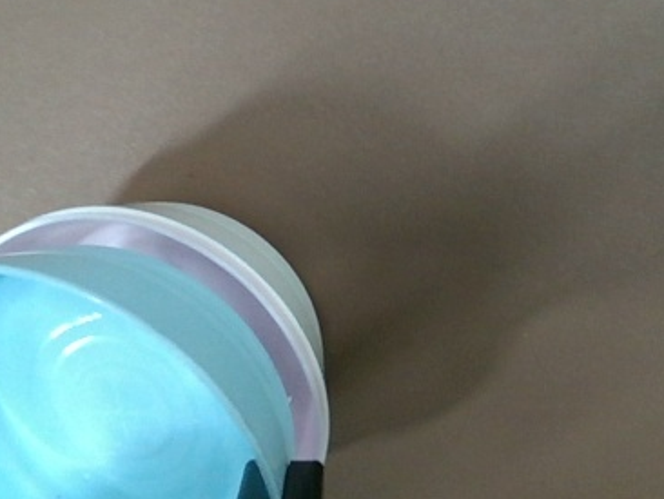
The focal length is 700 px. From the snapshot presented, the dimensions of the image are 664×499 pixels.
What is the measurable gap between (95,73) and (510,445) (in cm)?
18.2

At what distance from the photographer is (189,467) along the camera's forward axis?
0.617 feet

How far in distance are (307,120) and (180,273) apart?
0.245 ft

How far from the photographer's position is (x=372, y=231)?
0.222 metres

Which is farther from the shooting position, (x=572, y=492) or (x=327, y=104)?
(x=572, y=492)

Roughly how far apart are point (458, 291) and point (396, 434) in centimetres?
5.7

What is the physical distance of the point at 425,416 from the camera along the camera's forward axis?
9.41 inches

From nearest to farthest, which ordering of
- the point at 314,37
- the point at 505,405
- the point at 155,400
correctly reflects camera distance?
the point at 155,400
the point at 314,37
the point at 505,405

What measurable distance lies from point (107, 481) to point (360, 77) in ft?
0.442

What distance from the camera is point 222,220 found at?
0.724ft

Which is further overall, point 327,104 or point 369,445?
point 369,445

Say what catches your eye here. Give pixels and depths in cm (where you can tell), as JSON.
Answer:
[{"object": "pink bowl", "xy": [176, 249]}, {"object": "white bowl", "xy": [271, 282], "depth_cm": 20.1}, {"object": "blue bowl", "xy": [20, 405], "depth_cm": 18.2}]

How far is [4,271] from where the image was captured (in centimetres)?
12.7

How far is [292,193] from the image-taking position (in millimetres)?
222

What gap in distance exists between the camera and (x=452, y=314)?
0.741 feet

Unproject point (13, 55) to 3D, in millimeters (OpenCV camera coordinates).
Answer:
(-101, -62, 220)

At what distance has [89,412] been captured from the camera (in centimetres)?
18.4

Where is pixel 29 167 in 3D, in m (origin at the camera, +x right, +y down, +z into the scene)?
(-0.100, -0.027, 0.232)
